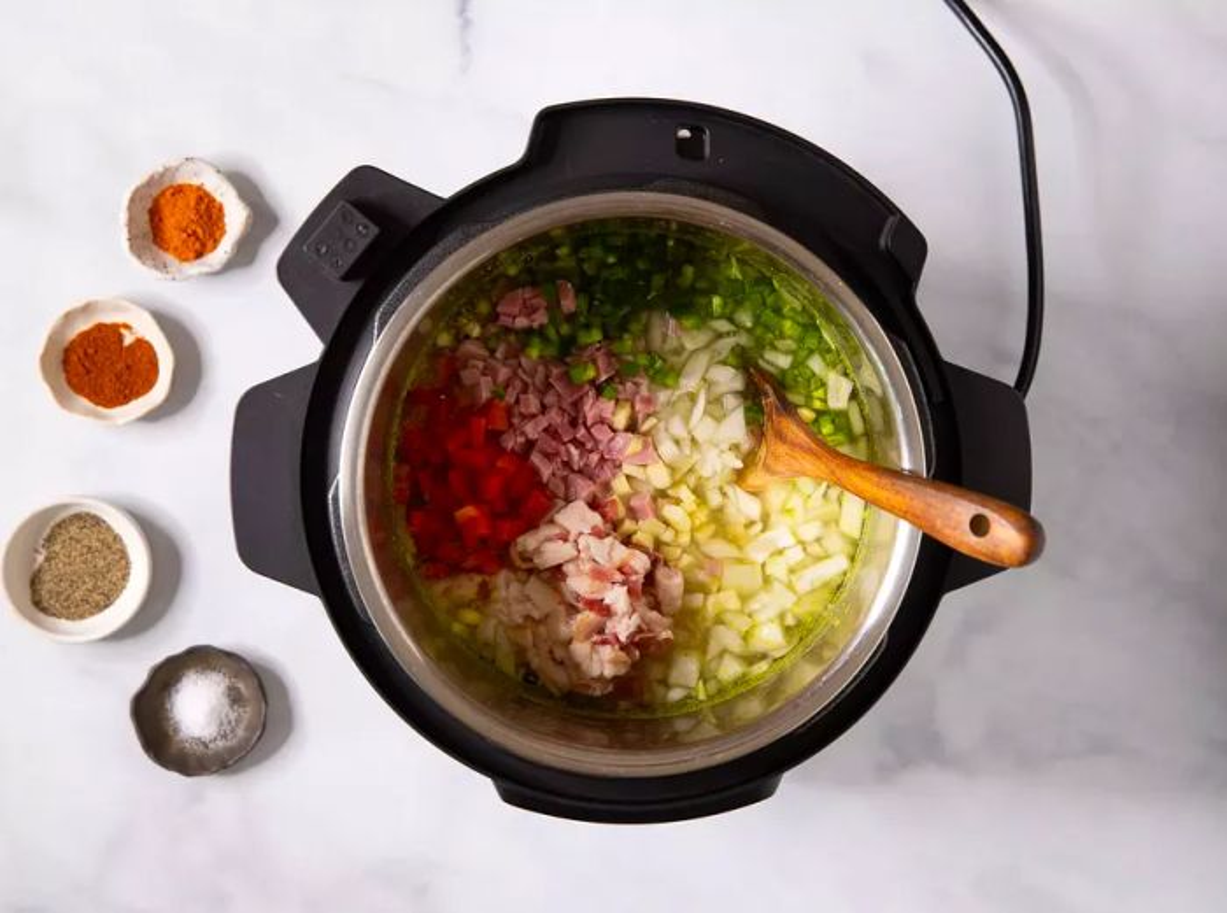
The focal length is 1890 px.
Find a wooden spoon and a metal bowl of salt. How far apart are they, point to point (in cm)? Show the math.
Wooden spoon: at (889, 488), depth: about 69.7 cm
Metal bowl of salt: at (200, 710), depth: about 86.9 cm
Gap across the image: about 30.9 cm
Depth gap = 86.9 - 69.7 = 17.2 cm
Straight-line distance = sqrt(gap across the image^2 + depth gap^2) = sqrt(30.9^2 + 17.2^2) = 35.4 cm
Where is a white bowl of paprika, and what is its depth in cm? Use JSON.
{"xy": [107, 361], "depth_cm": 87.3}
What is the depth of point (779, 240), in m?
0.742
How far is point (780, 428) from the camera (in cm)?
77.3
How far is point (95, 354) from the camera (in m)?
0.874
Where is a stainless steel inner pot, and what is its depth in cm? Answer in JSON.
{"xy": [551, 717], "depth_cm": 78.7}
